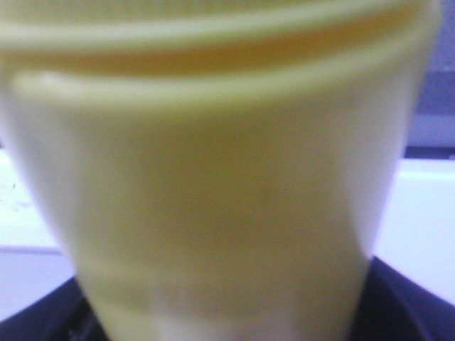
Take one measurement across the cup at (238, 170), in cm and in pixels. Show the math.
Real span ≈ 13.9 cm
Opposite edges: (19, 170), (393, 170)
Apparent span = 393 - 19 = 374 px
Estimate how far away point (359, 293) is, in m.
0.070
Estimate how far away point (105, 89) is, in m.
0.111
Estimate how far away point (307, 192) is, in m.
0.096
